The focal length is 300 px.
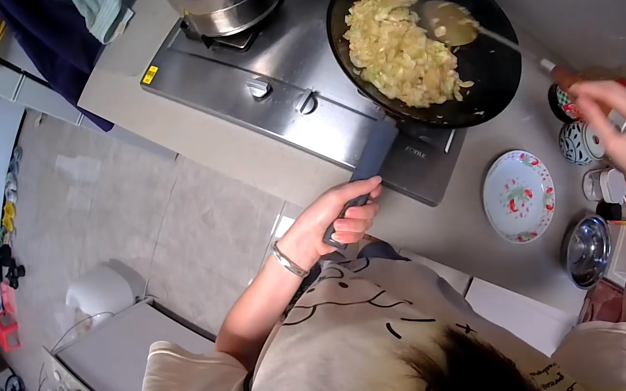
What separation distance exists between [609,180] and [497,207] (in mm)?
324

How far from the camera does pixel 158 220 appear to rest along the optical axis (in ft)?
4.79

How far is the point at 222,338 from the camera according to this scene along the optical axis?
351 mm

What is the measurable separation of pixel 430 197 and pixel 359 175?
9.03 inches

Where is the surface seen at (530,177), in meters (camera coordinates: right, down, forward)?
(0.467, -0.049, 0.512)

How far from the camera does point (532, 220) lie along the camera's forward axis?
0.51 metres

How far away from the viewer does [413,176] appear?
51.9 centimetres

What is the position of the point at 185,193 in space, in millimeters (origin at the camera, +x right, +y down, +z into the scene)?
(-678, -18, 1447)

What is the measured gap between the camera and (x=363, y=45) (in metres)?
0.44

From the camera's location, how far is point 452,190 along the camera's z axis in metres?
0.53

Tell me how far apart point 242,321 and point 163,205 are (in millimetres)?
1318

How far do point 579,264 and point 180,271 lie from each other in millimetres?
1691

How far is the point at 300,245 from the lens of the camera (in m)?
0.34

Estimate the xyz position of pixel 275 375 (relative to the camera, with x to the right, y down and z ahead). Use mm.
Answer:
(-37, 144, 207)

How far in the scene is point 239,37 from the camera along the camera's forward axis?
1.821 ft

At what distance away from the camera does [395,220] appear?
1.758 ft
